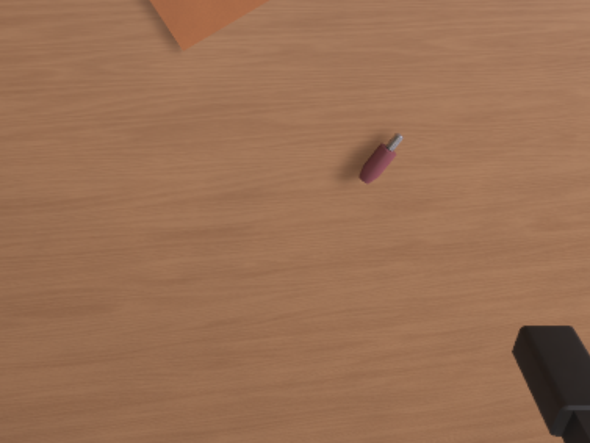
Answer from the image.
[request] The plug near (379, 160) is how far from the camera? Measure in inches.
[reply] Estimated at 13.6 inches.
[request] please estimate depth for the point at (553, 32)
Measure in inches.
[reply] 13.0 inches.
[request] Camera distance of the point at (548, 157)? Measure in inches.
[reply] Around 15.0 inches.
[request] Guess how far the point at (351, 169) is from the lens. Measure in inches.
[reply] Around 14.2 inches.
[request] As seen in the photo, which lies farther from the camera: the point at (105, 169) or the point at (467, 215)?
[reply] Farther: the point at (467, 215)
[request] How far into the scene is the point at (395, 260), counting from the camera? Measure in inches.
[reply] About 16.2 inches.
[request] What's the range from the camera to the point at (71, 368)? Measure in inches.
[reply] Roughly 16.4 inches from the viewpoint.
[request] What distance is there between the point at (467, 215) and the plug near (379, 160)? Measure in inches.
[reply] Looks like 3.5 inches.
